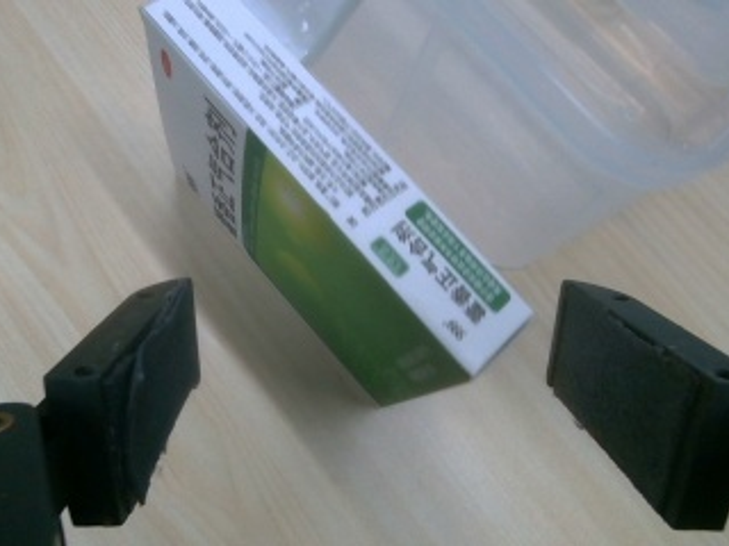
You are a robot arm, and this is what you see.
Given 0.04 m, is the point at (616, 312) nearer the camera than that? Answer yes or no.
no

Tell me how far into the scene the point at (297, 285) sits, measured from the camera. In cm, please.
approx. 18.9 cm

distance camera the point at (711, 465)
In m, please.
approx. 0.070 m

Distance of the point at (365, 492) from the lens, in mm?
approx. 198 mm

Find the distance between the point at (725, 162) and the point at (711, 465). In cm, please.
approx. 30.9 cm

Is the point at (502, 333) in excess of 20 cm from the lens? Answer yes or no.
no

